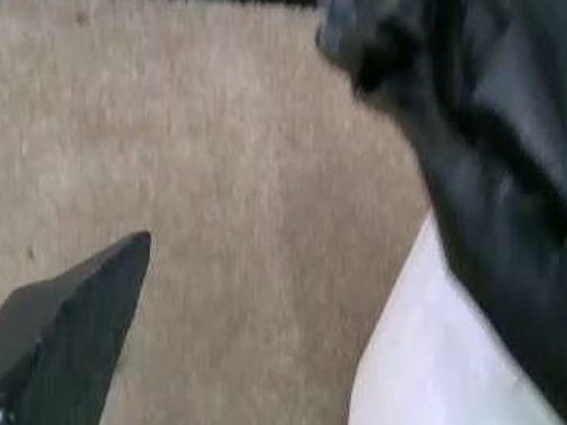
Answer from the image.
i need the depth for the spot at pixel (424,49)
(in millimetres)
216 millimetres, roughly.

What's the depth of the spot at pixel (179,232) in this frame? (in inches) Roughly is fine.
About 18 inches from the camera.

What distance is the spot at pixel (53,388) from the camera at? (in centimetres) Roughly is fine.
Around 9 centimetres.

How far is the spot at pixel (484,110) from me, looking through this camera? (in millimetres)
Maybe 192 millimetres.

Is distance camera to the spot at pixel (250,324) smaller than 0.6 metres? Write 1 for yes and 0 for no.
1

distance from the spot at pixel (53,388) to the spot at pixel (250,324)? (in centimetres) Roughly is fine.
Looks like 35 centimetres.

